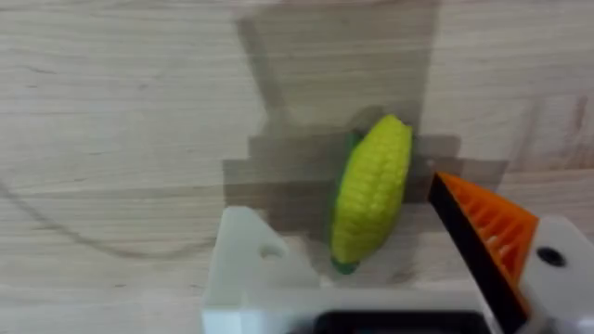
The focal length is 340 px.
**Question:** What's the small yellow-and-green toy corn vegetable at (372,193)'s width? In meters, please. No need to be exact. Digits only.
**Answer:** 0.03

**Question:** How far does the camera sit from the small yellow-and-green toy corn vegetable at (372,193)? In meters, please. No need to be exact. Digits only.
**Answer:** 0.16

